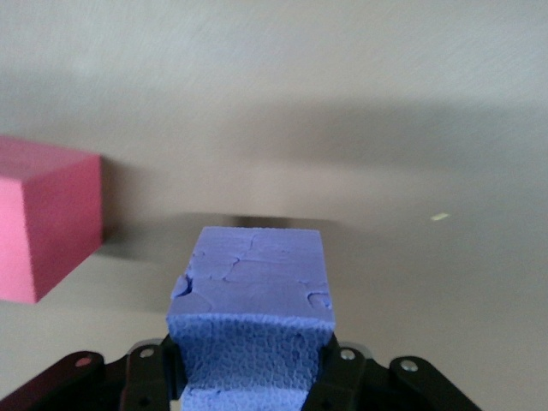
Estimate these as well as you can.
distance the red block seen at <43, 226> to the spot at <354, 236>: 16 centimetres.
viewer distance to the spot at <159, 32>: 16 centimetres.
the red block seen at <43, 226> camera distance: 15 centimetres.
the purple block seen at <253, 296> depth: 12 centimetres.
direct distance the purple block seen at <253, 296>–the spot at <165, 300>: 12 centimetres.
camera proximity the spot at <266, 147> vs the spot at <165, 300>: The spot at <266, 147>.
